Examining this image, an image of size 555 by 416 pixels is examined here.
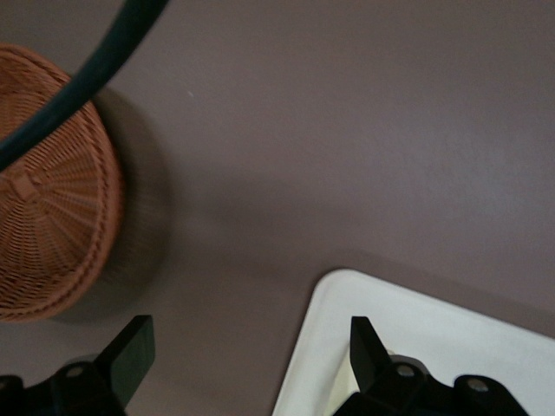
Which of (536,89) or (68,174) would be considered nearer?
(536,89)

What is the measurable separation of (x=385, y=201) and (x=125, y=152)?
0.287 metres

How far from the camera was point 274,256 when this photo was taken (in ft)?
1.174

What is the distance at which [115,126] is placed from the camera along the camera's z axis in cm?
37.6

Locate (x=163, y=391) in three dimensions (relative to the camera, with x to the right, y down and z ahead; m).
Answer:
(-0.140, 0.215, 0.402)

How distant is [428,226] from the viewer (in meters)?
0.325

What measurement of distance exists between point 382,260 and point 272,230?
0.381 ft

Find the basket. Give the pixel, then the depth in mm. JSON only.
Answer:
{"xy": [52, 217], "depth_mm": 385}

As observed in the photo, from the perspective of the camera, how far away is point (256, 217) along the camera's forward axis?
1.172 feet

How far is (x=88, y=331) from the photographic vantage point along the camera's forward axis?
1.356 ft

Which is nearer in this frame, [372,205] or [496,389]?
[496,389]

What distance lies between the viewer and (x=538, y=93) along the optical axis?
295 millimetres

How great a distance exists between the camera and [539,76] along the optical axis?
29.4 centimetres

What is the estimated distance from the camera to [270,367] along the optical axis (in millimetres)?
372

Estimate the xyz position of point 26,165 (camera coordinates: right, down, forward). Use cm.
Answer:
(-28.9, -5.4, 38.2)

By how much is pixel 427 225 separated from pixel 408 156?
70 millimetres

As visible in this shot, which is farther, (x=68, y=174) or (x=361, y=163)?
(x=68, y=174)

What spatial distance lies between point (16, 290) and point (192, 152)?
26.8 centimetres
